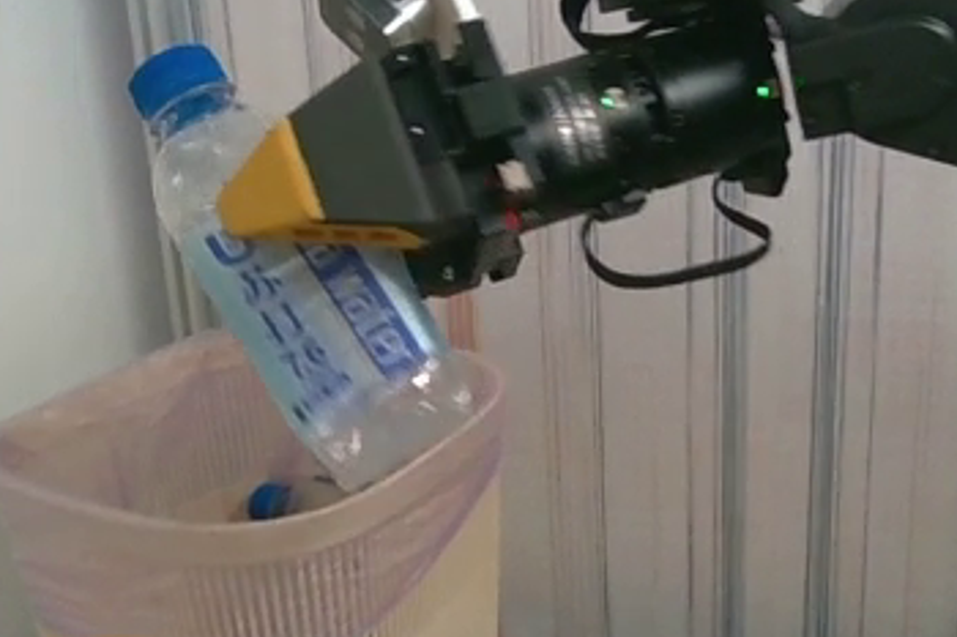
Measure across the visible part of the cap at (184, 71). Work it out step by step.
Physical size ≈ 3.1 cm
Opposite edges: (133, 94), (215, 58)
Apparent size = √((215 - 133)² + (94 - 58)²) = 90 px
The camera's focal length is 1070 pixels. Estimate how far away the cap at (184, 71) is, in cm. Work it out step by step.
Distance from the camera = focal length · physical size / apparent size = 1070 · 3.1 / 90 = 36.9 cm
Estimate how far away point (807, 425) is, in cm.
81.2
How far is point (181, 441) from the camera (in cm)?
68.3
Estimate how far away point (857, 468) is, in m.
0.808
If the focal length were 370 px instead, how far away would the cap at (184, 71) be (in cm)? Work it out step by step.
Distance from the camera = focal length · physical size / apparent size = 370 · 3.1 / 90 = 12.7 cm
